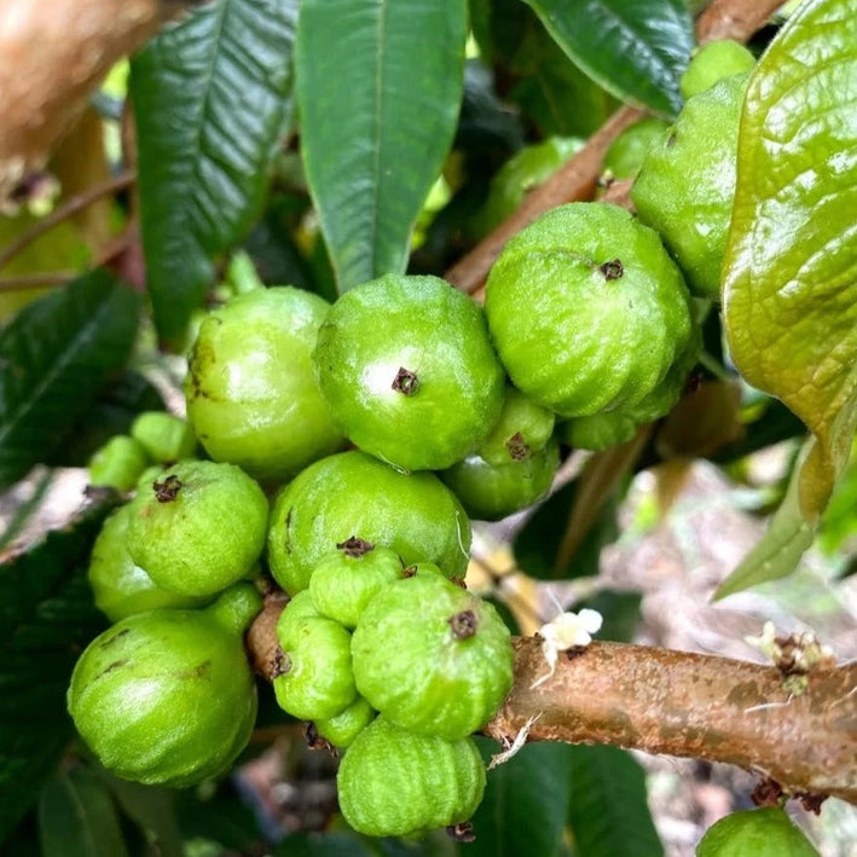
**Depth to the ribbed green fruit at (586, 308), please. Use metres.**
0.199 metres

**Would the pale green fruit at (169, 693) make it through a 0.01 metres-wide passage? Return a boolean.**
false

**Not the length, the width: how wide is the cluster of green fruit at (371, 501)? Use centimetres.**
6.0 centimetres

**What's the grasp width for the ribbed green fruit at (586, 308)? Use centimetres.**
2.8 centimetres

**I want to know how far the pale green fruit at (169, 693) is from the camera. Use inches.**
8.0 inches

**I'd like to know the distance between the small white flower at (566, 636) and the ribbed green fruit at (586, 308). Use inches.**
1.7 inches

